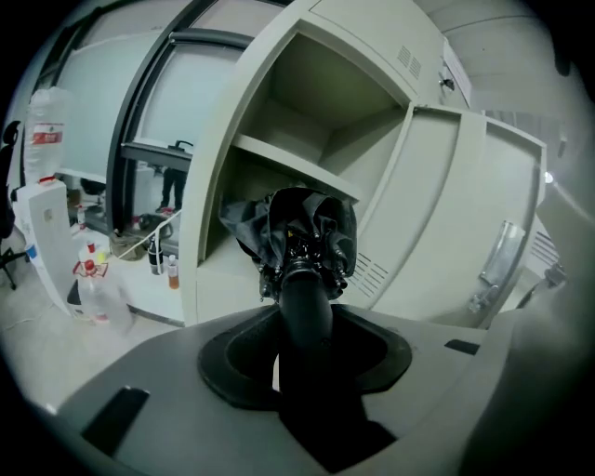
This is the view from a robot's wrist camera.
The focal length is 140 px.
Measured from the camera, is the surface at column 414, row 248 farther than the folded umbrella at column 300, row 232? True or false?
True.
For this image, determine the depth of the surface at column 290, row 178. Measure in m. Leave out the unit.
0.547
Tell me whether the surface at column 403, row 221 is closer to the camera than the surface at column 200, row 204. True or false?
False.
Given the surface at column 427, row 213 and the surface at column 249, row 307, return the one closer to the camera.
surface at column 427, row 213
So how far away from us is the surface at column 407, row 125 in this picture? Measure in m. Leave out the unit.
0.181
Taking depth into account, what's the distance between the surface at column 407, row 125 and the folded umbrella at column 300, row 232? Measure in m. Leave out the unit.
0.295
